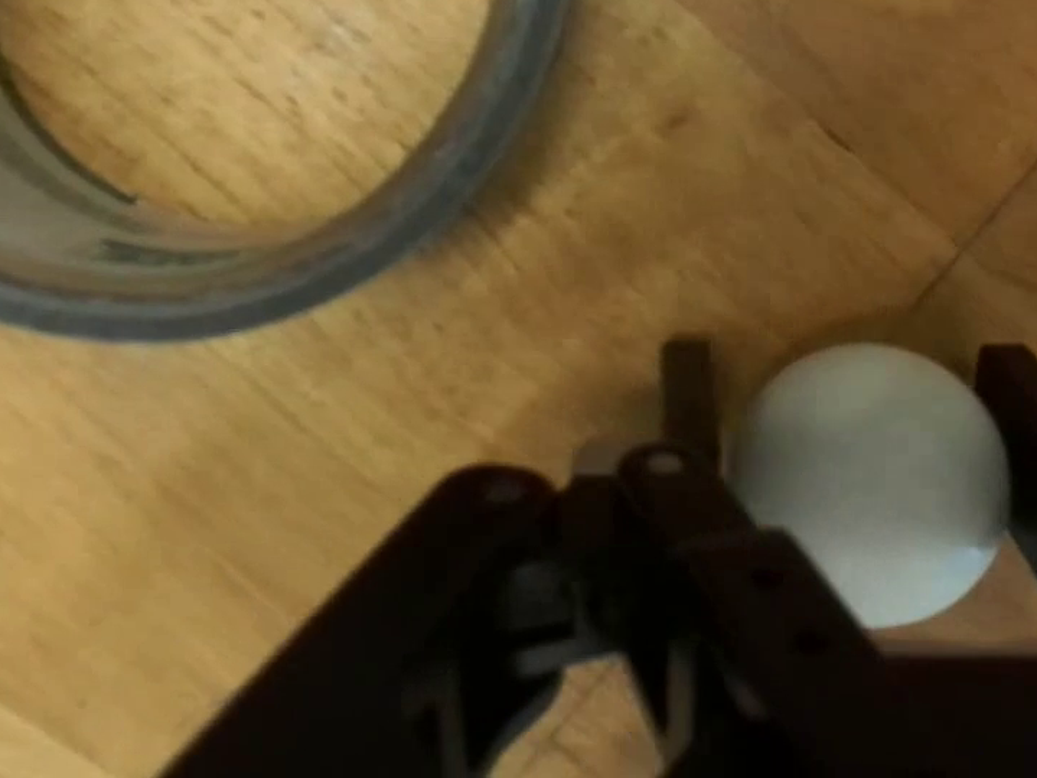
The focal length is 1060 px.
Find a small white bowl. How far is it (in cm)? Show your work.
Pixel: (870, 481)
Edge pixels: (779, 373), (984, 572)
Size in pixels = √((984 − 779)² + (572 − 373)²) = 286 px
Real size ≈ 4.1 cm
Distance from the camera = focal length × real size / size in pixels = 1060 × 4.1 / 286 = 15.2 cm
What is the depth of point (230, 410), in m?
0.17
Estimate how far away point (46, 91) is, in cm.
15.5
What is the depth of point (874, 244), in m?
0.17
